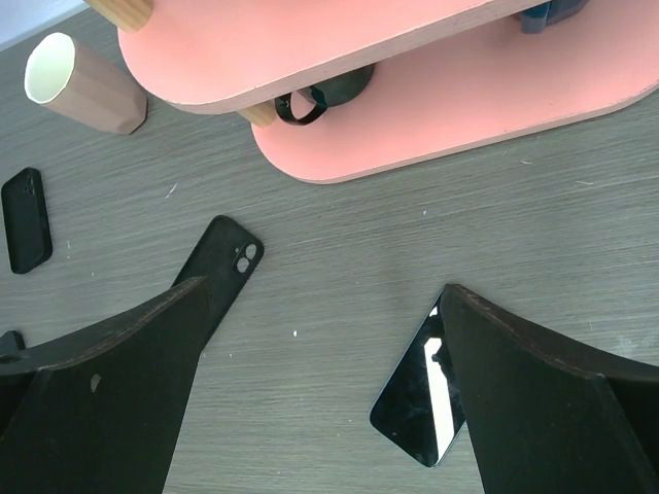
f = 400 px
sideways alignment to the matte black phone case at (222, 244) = Left by 12 centimeters
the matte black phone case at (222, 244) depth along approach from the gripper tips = 21 centimeters
